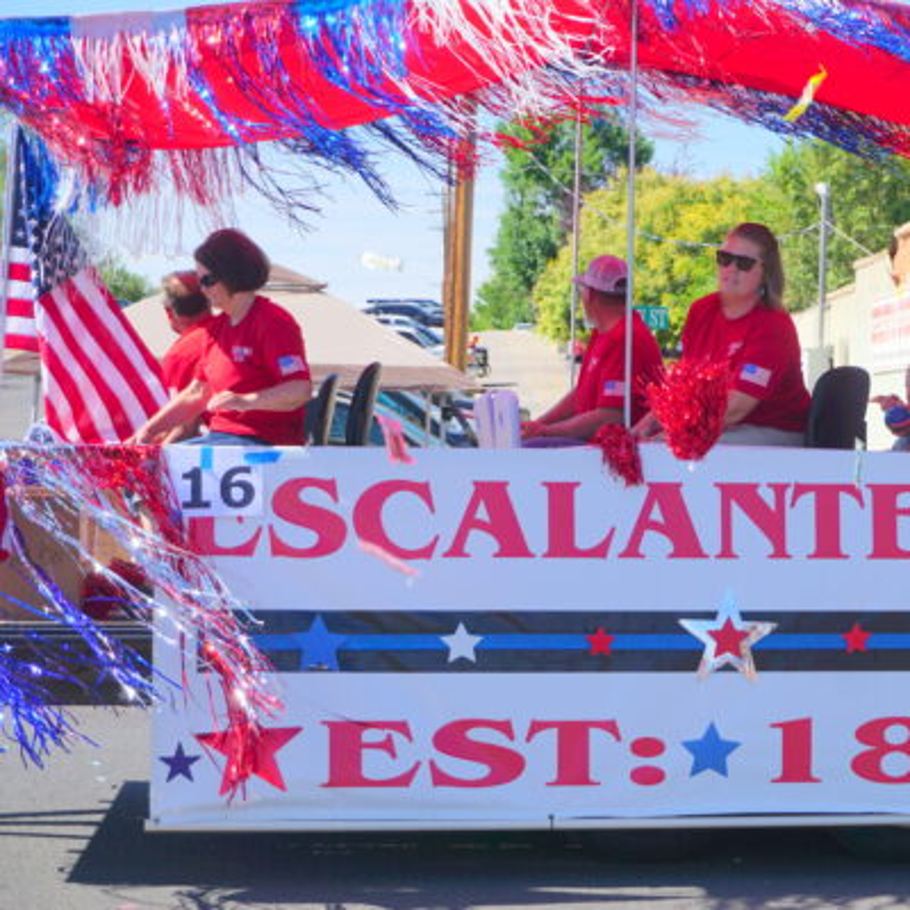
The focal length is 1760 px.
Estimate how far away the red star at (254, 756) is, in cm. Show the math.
Edge pixels: (195, 738), (300, 731)
Real size ≈ 32.3 cm
Size in the image = √((300 − 195)² + (738 − 731)²) = 105 px
Distance = focal length × real size ÷ size in the image = 1760 × 32.3 ÷ 105 = 541.4 cm
